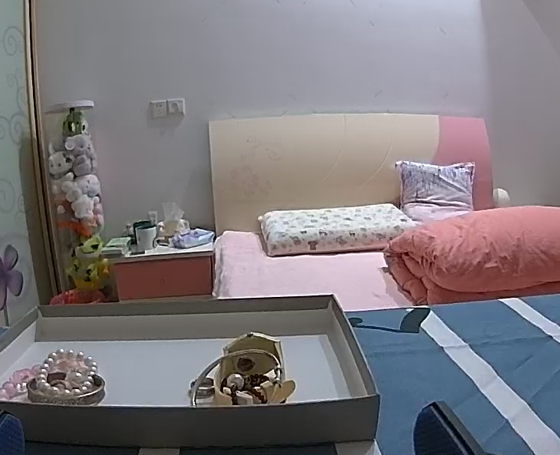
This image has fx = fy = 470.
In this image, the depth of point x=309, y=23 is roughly 7 feet.
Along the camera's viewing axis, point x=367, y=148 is 8 feet out.
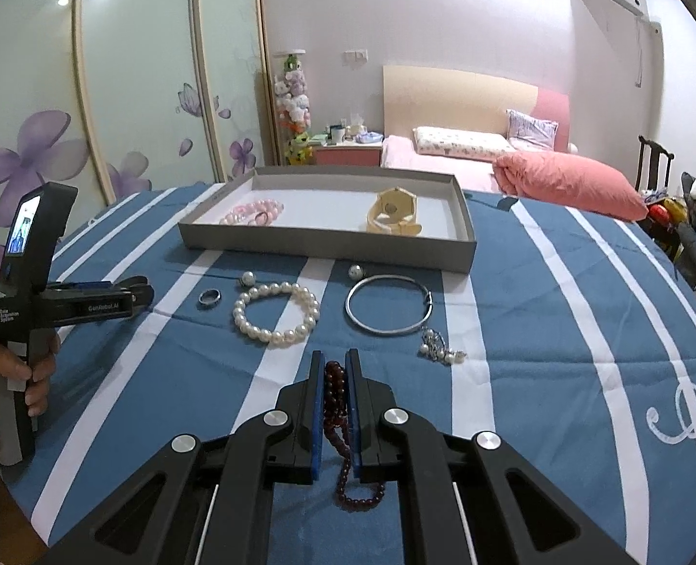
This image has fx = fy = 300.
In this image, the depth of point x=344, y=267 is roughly 1 foot.
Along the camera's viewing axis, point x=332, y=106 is 6 feet out.
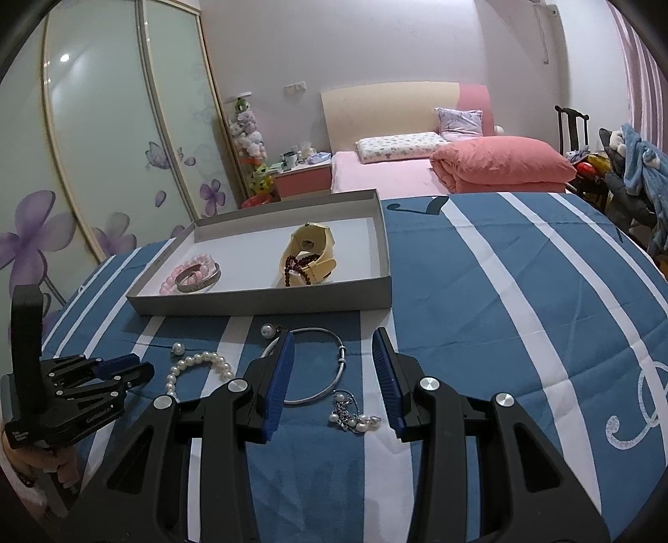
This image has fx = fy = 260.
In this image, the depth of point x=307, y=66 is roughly 5 feet.
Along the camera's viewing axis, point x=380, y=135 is 6 feet out.
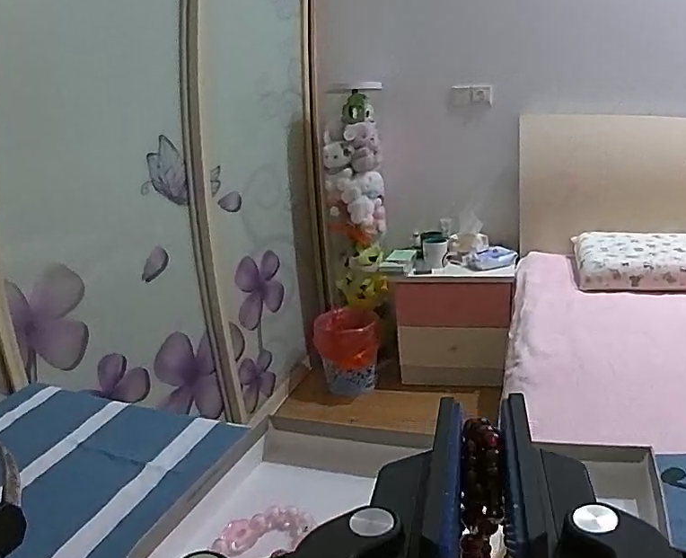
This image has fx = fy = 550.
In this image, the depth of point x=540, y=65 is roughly 6 feet.
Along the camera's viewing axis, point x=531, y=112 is 7 feet out.
